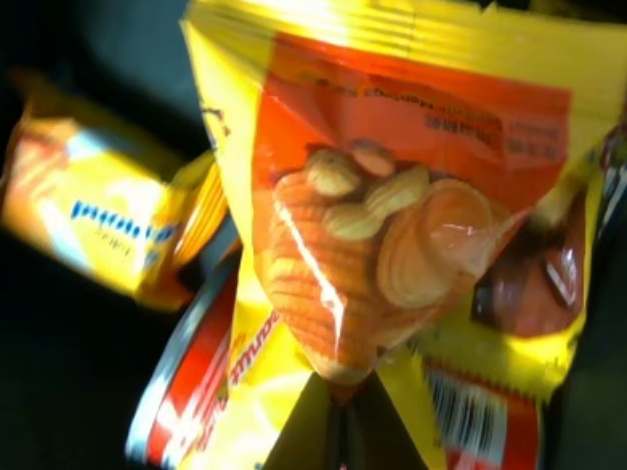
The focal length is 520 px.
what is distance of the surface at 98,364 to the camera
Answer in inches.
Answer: 7.3 in
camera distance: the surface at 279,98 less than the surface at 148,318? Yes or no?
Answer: Yes
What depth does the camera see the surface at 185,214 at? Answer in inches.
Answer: 6.5 in
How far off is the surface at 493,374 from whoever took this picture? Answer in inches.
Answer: 5.8 in
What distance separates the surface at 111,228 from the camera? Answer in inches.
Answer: 6.5 in
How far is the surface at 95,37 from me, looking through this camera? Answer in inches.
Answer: 6.7 in
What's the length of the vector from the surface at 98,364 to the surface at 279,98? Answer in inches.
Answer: 5.5 in
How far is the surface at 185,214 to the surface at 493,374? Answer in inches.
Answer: 4.1 in
